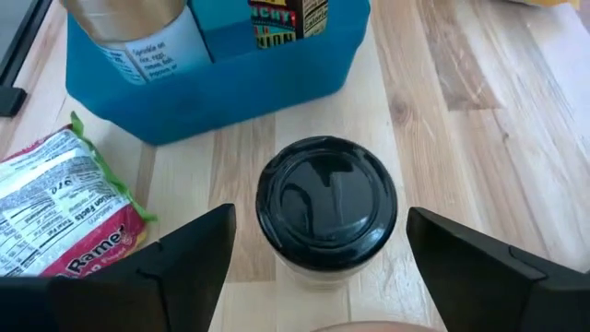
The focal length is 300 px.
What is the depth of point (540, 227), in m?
0.185
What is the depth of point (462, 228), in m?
0.086
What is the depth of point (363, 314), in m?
0.171
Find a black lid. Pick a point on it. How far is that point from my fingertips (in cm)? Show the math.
Where the fingertips would meet: at (324, 218), depth ≈ 10.9 cm
Black lid: at (326, 199), depth ≈ 9.1 cm
Forward = object depth - fingertip depth = 9.1 - 10.9 = -1.8 cm
Right of the fingertips ≈ -0.1 cm
Down from the fingertips ≈ -0.9 cm
Straight-line distance = √(forward² + right² + down²) = √((-1.8)² + (-0.1)² + (-0.9)²) = 2.0 cm
